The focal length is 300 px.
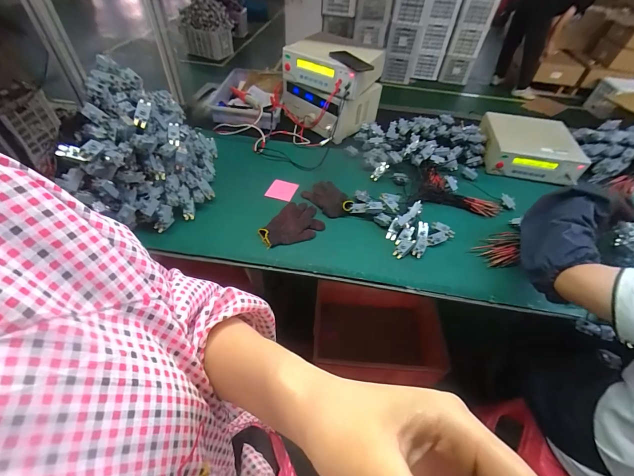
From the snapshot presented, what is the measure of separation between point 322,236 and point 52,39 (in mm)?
797

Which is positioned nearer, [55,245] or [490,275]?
[55,245]

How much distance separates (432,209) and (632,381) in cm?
57.7

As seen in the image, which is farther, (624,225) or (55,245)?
(624,225)

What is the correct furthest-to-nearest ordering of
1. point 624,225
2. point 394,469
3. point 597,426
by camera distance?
point 624,225 > point 597,426 > point 394,469

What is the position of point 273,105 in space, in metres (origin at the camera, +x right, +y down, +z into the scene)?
(-0.176, -0.536, 1.211)

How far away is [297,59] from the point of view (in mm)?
1062

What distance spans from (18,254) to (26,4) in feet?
2.809

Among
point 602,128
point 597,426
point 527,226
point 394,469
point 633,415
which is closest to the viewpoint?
point 394,469

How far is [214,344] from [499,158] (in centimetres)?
119.0

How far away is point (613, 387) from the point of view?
0.642 metres

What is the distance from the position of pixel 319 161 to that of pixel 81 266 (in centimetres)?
101.3

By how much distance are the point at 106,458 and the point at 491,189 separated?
4.294ft

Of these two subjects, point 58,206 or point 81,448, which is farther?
point 58,206

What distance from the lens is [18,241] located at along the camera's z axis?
15.8 centimetres

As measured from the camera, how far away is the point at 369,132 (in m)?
1.159

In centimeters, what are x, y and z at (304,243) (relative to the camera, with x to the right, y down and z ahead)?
(-3.5, 1.5, 83.2)

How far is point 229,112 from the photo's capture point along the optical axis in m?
1.161

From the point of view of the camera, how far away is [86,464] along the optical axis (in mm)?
147

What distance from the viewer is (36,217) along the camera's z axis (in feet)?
0.543

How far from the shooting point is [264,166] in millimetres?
1119

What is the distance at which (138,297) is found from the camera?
0.664 ft

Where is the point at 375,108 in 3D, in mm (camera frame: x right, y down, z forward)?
(249, -554, 1283)
